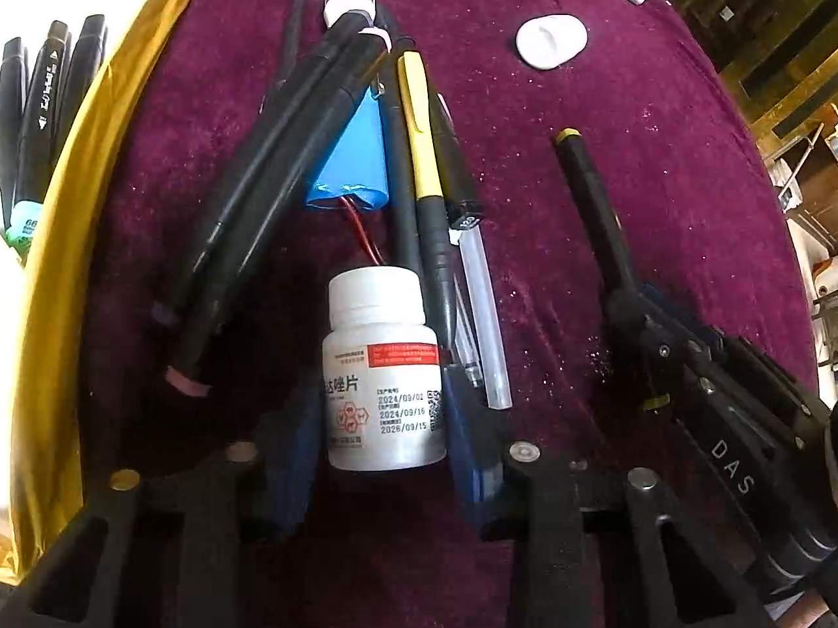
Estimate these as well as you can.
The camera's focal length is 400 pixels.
[request] To reach the gold box at (49, 301), does the white pill bottle need to go left or right, judging by the image?
1. left
2. right
[reply] 1. left
[request] Judging by the image, which way, down or up, should the white pill bottle go to reach the blue battery pack?
1. down
2. up
[reply] 2. up
[request] Would the white pill bottle be narrow enough for fingers opened to 21 millimetres?
1. No
2. Yes
[reply] 1. No
[request] If the robot picked up the gold-lined box at (75, 236) and carried it over to the white pill bottle, would it move up or down in the image?
1. up
2. down
[reply] 2. down
